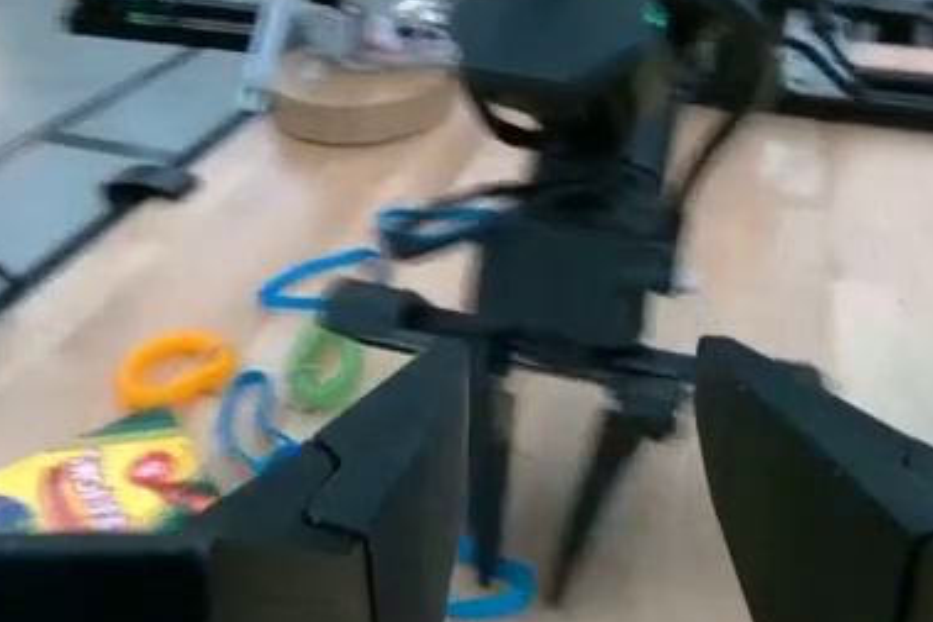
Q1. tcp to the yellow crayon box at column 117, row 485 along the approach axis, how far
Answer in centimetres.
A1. 16.4 cm

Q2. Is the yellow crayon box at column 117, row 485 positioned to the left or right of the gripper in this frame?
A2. left

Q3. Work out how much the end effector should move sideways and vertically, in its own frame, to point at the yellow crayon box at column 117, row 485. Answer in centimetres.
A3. 16.5 cm left / 14.9 cm down

